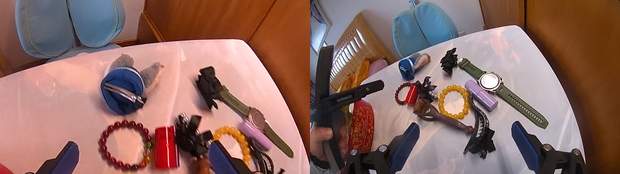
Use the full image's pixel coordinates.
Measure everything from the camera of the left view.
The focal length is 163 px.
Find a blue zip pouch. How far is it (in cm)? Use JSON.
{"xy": [123, 92], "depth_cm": 20.2}
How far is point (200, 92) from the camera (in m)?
0.260
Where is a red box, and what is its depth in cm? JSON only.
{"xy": [166, 148], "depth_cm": 19.0}
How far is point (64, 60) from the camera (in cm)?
26.2
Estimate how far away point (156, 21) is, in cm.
89.6
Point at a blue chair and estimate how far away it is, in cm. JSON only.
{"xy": [68, 9], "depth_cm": 51.6}
